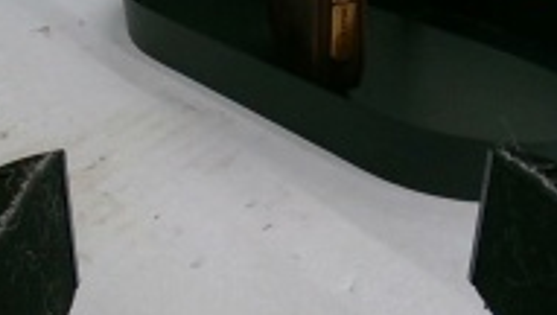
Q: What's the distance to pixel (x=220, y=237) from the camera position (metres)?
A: 0.239 metres
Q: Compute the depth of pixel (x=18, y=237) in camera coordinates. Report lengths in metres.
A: 0.081 metres
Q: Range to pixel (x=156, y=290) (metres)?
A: 0.218 metres
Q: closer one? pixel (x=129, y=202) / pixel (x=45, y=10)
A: pixel (x=129, y=202)
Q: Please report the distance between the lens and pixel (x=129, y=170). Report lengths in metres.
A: 0.273 metres
